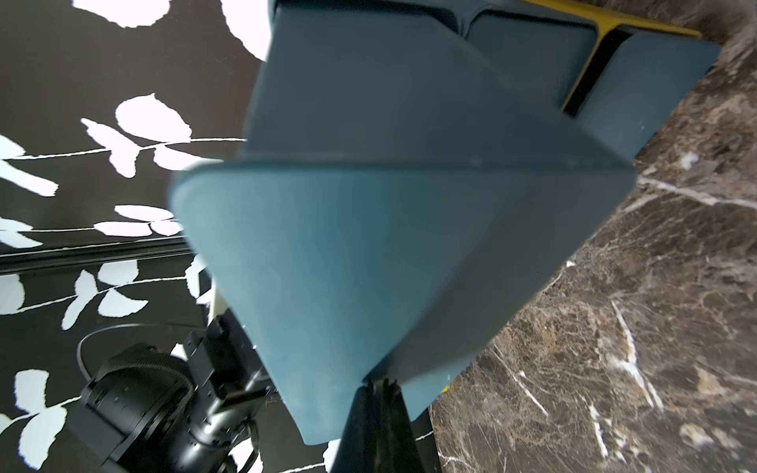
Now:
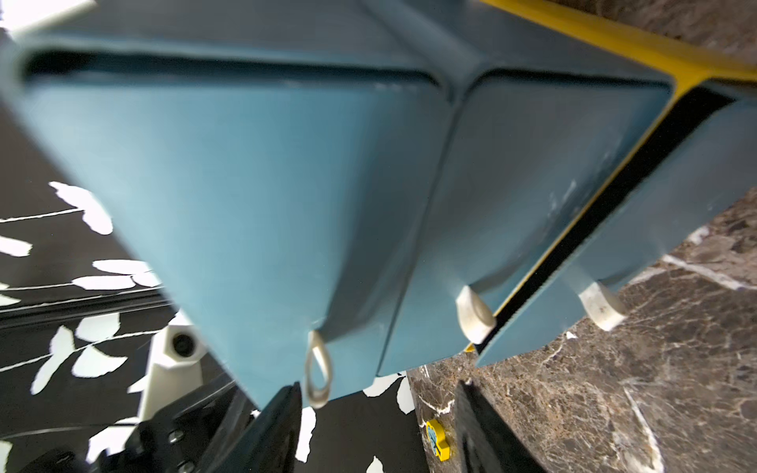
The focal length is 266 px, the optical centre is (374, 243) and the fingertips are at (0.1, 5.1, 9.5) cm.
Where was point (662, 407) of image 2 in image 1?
[641, 311]
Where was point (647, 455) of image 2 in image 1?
[624, 352]
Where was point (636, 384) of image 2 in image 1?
[622, 295]
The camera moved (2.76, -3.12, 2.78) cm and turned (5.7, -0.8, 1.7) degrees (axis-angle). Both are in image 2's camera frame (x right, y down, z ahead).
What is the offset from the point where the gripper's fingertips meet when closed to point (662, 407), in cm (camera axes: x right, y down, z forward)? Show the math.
In image 1: (641, 311)
Lens distortion: small
With the camera's turn undone = (641, 311) rotated by (-5.7, 0.8, -1.7) degrees = (659, 333)
Shift in y = 333 - 407 = -74 px
Pixels from centre = 333 - 243 = 90 px
Depth = (focal length * move down - pixels from centre * move ahead) / shift = (266 * (-3.12) - 90 * 2.78) / (-74) = (-829.92 - 250.2) / (-74) = -1080.12 / (-74) = 14.6 cm
Right of the camera ≈ 15.9 cm
Down from the camera ≈ 8.4 cm
Offset = (right, down, depth) - fingertips = (15.9, 8.4, 14.6) - (0.1, 5.1, 9.5) = (15.8, 3.3, 5.1) cm
Would closing now pinch that exact spot? no
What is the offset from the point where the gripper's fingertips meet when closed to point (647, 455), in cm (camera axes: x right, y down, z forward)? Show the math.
In image 1: (624, 352)
Lens distortion: small
With the camera's turn undone = (624, 352) rotated by (-5.7, 0.8, -1.7) degrees = (647, 378)
Shift in y = 378 - 455 = -77 px
Pixels from centre = 378 - 243 = 135 px
Depth = (focal length * move down - pixels from centre * move ahead) / shift = (266 * (-3.12) - 135 * 2.78) / (-77) = (-829.92 - 375.3) / (-77) = -1205.22 / (-77) = 15.7 cm
Right of the camera ≈ 16.2 cm
Down from the camera ≈ 11.8 cm
Offset = (right, down, depth) - fingertips = (16.2, 11.8, 15.7) - (0.1, 5.1, 9.5) = (16.1, 6.7, 6.2) cm
Would closing now pinch that exact spot? no
